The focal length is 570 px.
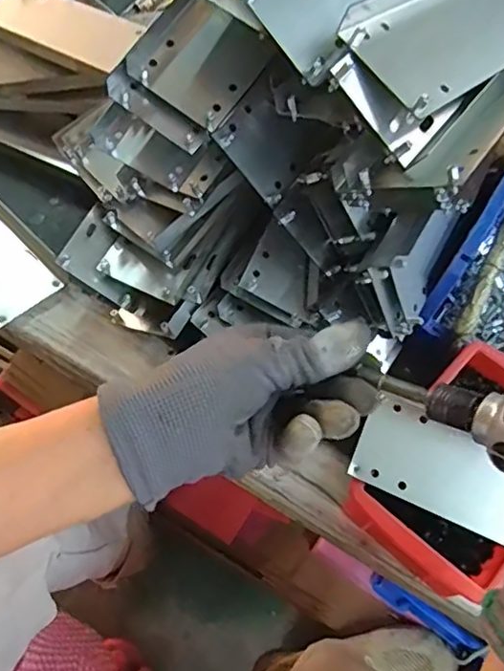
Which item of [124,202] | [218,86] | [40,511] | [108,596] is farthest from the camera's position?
[108,596]

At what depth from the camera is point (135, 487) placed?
0.270m

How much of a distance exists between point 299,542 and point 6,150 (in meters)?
0.548

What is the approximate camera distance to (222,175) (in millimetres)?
380

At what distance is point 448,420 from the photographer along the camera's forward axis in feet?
0.856

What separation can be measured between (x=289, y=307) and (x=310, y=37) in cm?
15.8

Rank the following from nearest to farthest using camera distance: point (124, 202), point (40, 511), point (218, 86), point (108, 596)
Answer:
point (40, 511) → point (218, 86) → point (124, 202) → point (108, 596)

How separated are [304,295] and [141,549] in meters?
0.443

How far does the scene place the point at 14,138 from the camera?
49.1cm

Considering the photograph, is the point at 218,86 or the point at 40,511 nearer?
the point at 40,511

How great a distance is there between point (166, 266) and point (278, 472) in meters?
0.161

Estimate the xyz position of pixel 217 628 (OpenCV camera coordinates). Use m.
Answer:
(-0.063, 0.532, 0.997)

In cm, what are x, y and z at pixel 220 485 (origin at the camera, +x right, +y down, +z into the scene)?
(-4.2, 19.5, 72.7)

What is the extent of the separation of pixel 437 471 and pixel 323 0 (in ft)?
0.880

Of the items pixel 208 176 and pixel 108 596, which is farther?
pixel 108 596

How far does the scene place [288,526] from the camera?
72.4 centimetres

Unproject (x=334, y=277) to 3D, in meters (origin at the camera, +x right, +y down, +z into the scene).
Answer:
(0.055, -0.038, 0.398)

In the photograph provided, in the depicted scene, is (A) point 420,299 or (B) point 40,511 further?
(A) point 420,299

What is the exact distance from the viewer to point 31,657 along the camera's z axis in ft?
1.304

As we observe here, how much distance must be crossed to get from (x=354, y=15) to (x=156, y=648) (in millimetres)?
1003

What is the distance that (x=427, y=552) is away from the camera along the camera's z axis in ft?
1.058

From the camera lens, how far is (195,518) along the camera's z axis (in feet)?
2.364

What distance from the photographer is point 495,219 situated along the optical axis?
0.420m
